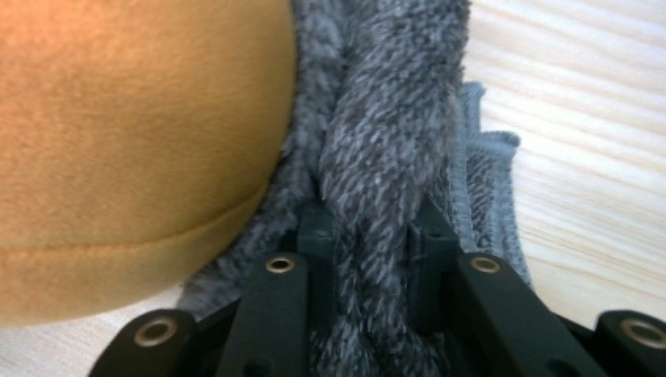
What's the range from the camera to the point at (93,226)? Report lengths in meters. Roughly is fine. -> 0.07 meters
What's the camera's distance to the point at (537,128)? Report lengths in meters. Roughly is fine. -> 0.13 meters
what is distance of the point at (506,107) to the camera
Report lengths in meters. Roughly is fine. -> 0.14 meters
Which lies at a shorter distance from the camera: the point at (44,90) or the point at (289,145)? -> the point at (44,90)
